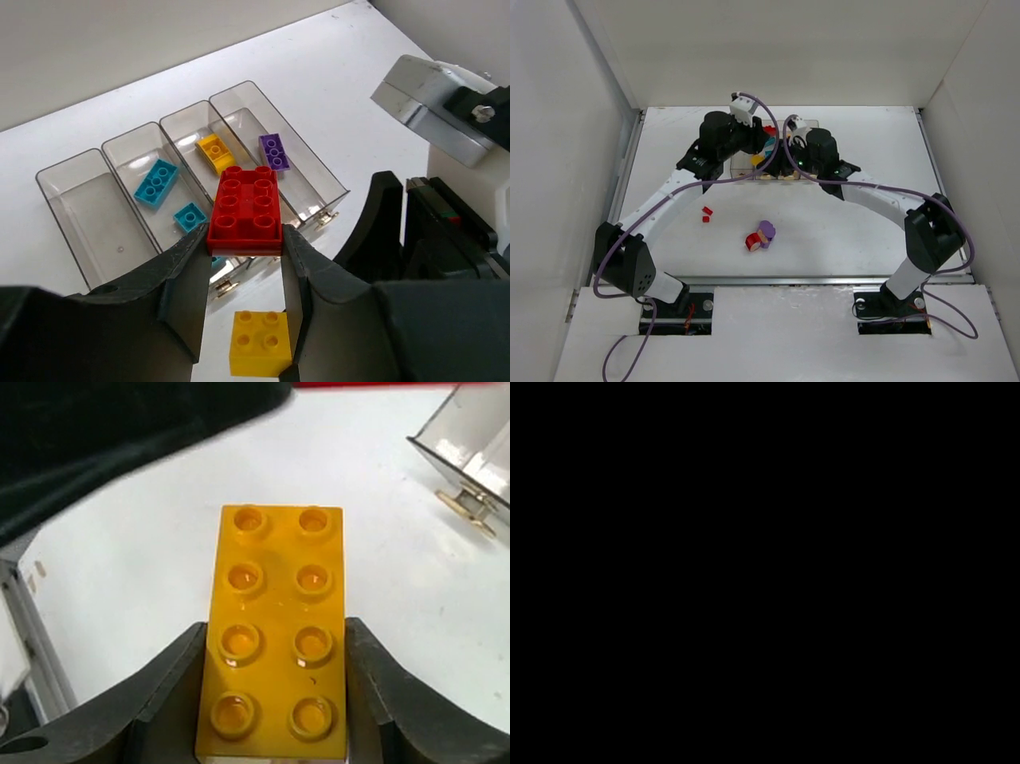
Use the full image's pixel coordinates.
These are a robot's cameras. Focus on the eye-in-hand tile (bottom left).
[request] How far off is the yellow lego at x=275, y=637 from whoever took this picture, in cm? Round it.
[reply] 13 centimetres.
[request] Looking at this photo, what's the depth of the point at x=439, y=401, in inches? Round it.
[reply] 14 inches.
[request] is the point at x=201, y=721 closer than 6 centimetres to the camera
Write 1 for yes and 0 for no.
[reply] 0
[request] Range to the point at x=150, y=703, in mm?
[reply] 93 millimetres.
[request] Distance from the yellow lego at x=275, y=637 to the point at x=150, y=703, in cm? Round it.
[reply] 4 centimetres.
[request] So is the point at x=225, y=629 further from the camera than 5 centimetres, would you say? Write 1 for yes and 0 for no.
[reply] 1
